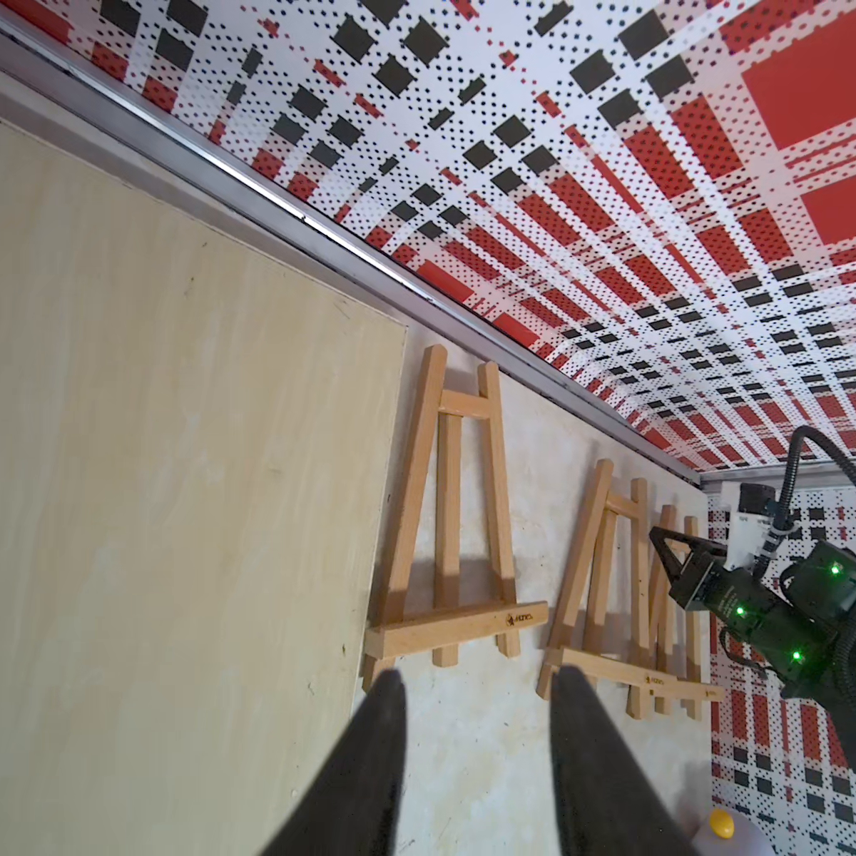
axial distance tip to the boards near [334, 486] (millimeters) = 252
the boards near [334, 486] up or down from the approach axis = down
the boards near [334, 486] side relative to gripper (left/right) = left
